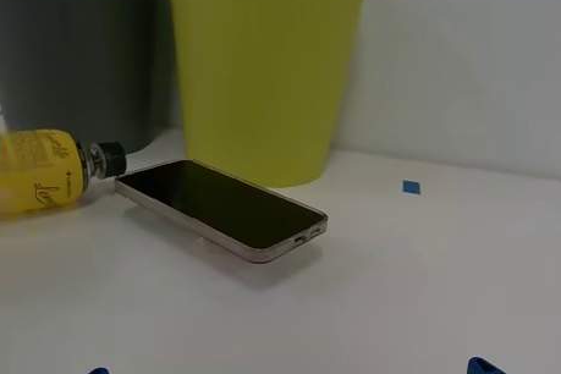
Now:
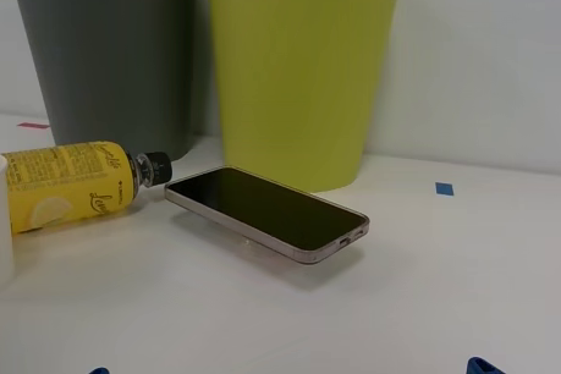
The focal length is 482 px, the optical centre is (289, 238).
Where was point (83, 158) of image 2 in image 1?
[27, 146]
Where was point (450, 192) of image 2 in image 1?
[417, 190]
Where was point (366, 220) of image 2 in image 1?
[323, 218]
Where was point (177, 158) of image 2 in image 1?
[137, 149]
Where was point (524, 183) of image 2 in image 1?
[492, 183]
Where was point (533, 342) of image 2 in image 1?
[491, 347]
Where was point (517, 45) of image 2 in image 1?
[487, 43]
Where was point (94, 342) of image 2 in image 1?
[25, 345]
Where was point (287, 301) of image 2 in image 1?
[239, 301]
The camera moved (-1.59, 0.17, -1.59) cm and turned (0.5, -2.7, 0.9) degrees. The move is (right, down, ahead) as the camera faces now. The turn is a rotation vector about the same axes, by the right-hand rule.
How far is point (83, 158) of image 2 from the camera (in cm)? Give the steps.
Match in image 1: (27, 146)
Lens distortion: small
With the camera's turn undone = (27, 146) rotated by (-0.5, 2.7, -0.9) degrees = (55, 156)
Parallax in x = 55 - 83 = -28 px
Pixels from centre = 55 - 289 = -234 px
Depth = (focal length · move right - pixels from centre · move ahead) / parallax = (482 · (-1.59) - (-234) · (-1.59)) / (-28) = (-766.38 - 372.06) / (-28) = -1138.44 / (-28) = 40.7 cm
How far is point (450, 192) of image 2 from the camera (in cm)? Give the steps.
Match in image 1: (417, 190)
Lens distortion: small
With the camera's turn undone = (417, 190) rotated by (-0.5, 2.7, -0.9) degrees = (441, 191)
Parallax in x = 441 - 450 = -9 px, too small to triangulate
Depth ≈ 54.4 cm
